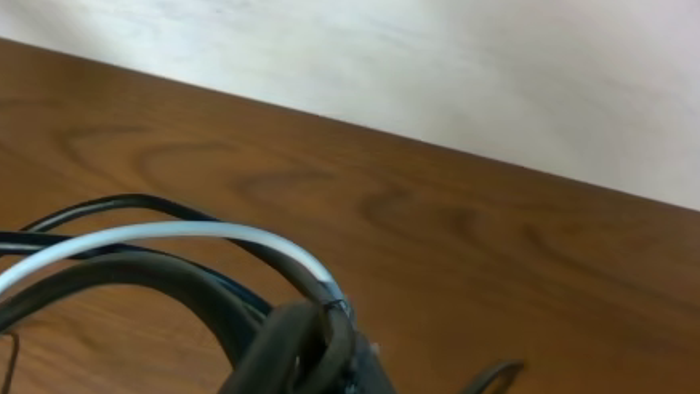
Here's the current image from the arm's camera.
At what distance from the camera does pixel x=402, y=234 appear?
1: 44.8 inches 2: 20.9 inches
2: 20.9 inches
Could you check if pixel x=558, y=289 is closer to the camera than 33 inches?
1: Yes 2: No
1: Yes
What's the camera-distance offset of pixel x=252, y=167 beyond pixel x=353, y=362?
1: 9.4 inches 2: 18.3 inches
2: 18.3 inches
dist pixel x=252, y=167 to pixel x=353, y=362?
1: 4.0 inches 2: 8.7 inches 3: 18.9 inches
3: 18.9 inches
How much more remote from the camera is pixel x=284, y=192 than pixel x=114, y=349?
1: 3.2 inches 2: 1.7 inches 3: 5.8 inches
1: 3.2 inches
